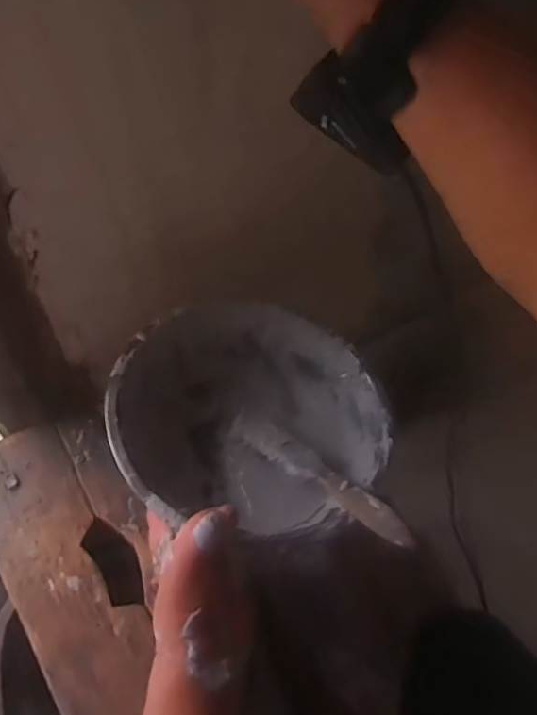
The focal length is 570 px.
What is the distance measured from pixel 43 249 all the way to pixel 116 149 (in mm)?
97

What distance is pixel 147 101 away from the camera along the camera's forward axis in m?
0.425

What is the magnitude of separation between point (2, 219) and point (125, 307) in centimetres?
16.2

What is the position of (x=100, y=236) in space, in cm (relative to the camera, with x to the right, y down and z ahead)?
(-14.1, -10.1, 47.9)

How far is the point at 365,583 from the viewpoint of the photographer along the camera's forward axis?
72.5cm

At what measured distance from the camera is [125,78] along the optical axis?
400 mm

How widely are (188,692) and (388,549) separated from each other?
455 millimetres

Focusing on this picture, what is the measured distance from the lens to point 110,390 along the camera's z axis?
40.4 cm

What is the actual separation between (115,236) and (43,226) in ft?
0.216

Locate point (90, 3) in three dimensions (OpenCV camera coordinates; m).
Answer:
(-0.110, -0.219, 0.354)

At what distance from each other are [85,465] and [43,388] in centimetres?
9.4

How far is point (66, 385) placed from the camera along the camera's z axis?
57.6cm

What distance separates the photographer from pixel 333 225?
0.742 meters

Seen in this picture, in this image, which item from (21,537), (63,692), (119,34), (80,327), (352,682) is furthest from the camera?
(352,682)

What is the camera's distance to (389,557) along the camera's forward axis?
2.409 ft

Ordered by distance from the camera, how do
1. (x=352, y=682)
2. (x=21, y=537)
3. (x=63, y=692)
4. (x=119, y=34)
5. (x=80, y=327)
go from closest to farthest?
(x=119, y=34) < (x=63, y=692) < (x=21, y=537) < (x=80, y=327) < (x=352, y=682)

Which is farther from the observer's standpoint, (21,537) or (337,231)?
(337,231)

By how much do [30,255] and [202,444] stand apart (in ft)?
0.657

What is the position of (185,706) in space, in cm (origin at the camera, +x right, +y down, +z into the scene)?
(-4.8, 20.0, 32.7)

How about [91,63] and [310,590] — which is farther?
[310,590]

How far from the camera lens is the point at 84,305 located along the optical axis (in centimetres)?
52.0

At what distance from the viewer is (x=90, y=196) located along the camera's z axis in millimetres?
447

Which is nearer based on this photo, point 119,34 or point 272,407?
point 119,34
